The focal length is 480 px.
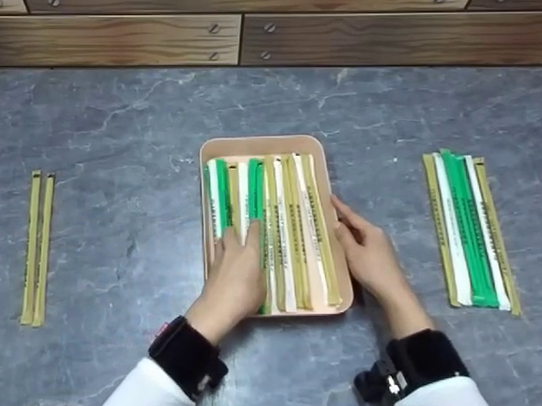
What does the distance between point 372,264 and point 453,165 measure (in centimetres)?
26.8

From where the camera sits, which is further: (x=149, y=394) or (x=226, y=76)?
(x=226, y=76)

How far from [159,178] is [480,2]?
0.576 m

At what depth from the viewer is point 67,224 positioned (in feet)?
2.231

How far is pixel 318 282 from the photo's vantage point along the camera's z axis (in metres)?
0.686

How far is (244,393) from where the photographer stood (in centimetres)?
61.8

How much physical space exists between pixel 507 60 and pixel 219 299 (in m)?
0.718

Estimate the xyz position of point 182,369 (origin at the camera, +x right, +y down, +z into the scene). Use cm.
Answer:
(-9.1, 16.8, 49.5)

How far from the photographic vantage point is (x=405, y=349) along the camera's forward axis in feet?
1.859

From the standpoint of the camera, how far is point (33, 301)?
62.0 centimetres

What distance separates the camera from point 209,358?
51.2 centimetres

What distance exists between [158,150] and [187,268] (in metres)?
0.199

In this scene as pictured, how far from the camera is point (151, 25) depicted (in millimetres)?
767

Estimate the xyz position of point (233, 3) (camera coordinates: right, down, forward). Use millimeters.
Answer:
(-58, -317, 738)

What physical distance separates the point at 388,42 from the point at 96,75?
516 millimetres

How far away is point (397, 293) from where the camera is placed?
0.608 metres

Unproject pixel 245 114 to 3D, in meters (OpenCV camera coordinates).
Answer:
(-0.043, -0.150, 0.805)

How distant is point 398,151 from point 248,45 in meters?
0.307

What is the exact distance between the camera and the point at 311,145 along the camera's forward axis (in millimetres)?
750
